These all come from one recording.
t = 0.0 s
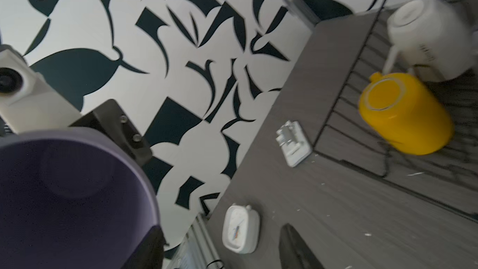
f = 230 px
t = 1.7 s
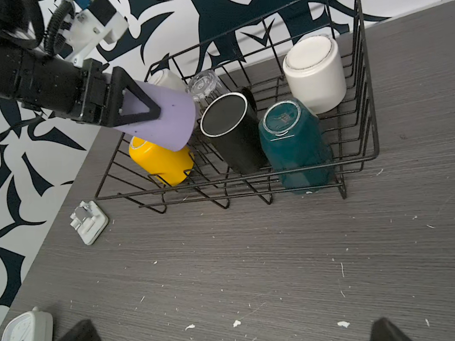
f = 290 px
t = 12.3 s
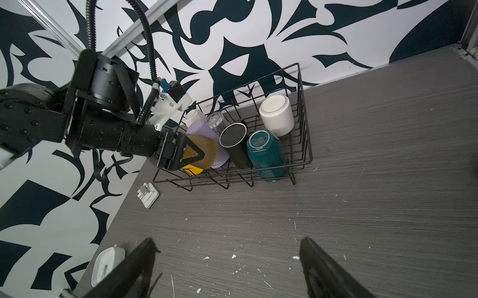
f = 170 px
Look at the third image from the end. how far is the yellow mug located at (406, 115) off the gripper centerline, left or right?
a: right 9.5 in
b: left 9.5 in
a: right 9.5 in
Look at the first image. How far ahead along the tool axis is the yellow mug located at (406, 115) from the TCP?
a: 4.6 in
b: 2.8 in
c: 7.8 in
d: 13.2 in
c: 7.8 in
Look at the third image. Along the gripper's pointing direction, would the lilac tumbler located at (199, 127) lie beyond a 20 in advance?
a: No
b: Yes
a: No
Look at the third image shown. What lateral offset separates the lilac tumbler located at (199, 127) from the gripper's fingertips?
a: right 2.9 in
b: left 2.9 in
b: left 2.9 in
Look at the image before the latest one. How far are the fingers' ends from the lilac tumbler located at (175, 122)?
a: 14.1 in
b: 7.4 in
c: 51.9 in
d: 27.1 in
a: 14.1 in
